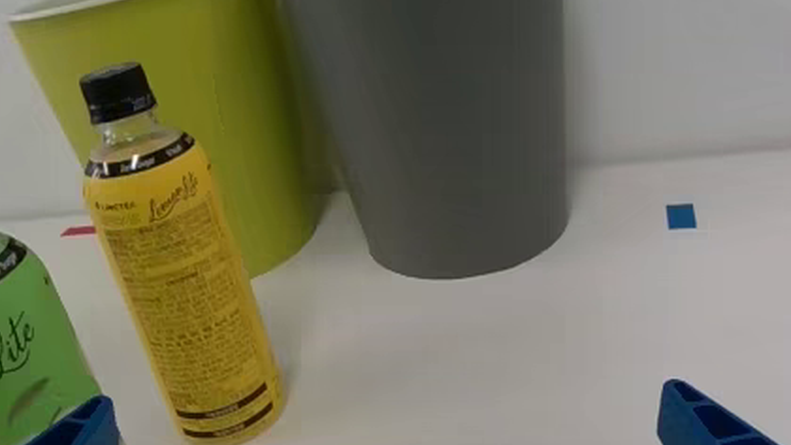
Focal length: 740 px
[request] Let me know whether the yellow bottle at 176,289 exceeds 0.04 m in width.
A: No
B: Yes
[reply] B
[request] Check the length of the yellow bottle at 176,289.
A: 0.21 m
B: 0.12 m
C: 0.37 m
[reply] A
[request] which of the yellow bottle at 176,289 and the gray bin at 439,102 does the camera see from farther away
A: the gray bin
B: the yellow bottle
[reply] A
